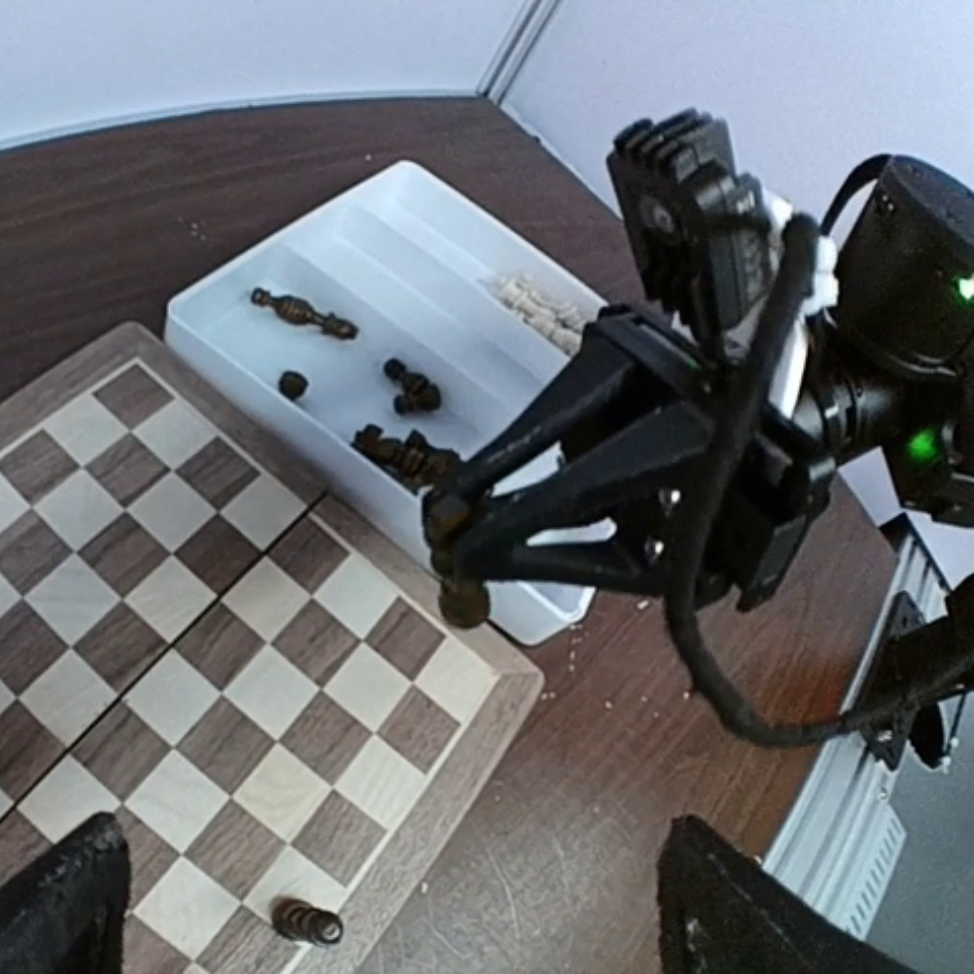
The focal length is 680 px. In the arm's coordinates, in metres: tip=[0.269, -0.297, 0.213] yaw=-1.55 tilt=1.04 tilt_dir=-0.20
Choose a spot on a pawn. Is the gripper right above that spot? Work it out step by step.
Pawn: pixel (305, 924)
Where the gripper would land: (231, 879)
Gap right in the picture: about 0.022 m
Gap up in the picture: about -0.014 m
Picture right, in the arm's axes = (cos(yaw), sin(yaw)) = (cos(-1.55), sin(-1.55)) = (0.021, -1.000)
Picture up, in the arm's axes = (-sin(yaw), cos(yaw)) = (1.000, 0.021)
Move = gap right * picture right + gap up * picture up = 0.022 * (0.021, -1.000) + (-0.014) * (1.000, 0.021) = (-0.014, -0.022) m
New position = tip + move = (0.269, -0.297) + (-0.014, -0.022) = (0.255, -0.319) m
Distance to move = sqrt((-0.014)^2 + (-0.022)^2) = 0.026 m
Lined up (within 0.02 m)? 0.026 >= 0.02, so no
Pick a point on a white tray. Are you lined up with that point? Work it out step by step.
White tray: pixel (400, 254)
Where the gripper would land: (231, 879)
Gap right in the picture: about 0.065 m
Gap up in the picture: about 0.392 m
Picture right, in the arm's axes = (cos(yaw), sin(yaw)) = (cos(-1.55), sin(-1.55)) = (0.021, -1.000)
Picture up, in the arm's axes = (-sin(yaw), cos(yaw)) = (1.000, 0.021)
Move = gap right * picture right + gap up * picture up = 0.065 * (0.021, -1.000) + 0.392 * (1.000, 0.021) = (0.393, -0.057) m
New position = tip + move = (0.269, -0.297) + (0.393, -0.057) = (0.662, -0.354) m
Distance to move = sqrt(0.393^2 + (-0.057)^2) = 0.397 m
Lined up (within 0.02 m)? 0.397 >= 0.02, so no
